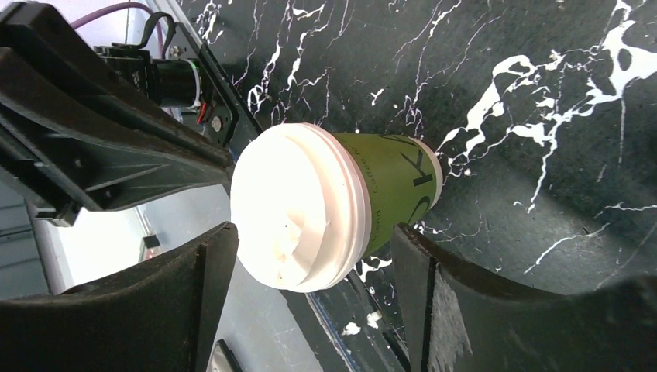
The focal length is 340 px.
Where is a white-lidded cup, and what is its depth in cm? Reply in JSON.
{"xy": [318, 203], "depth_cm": 15.0}
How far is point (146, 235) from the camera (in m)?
0.814
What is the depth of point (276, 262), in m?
0.168
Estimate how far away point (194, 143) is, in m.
0.205
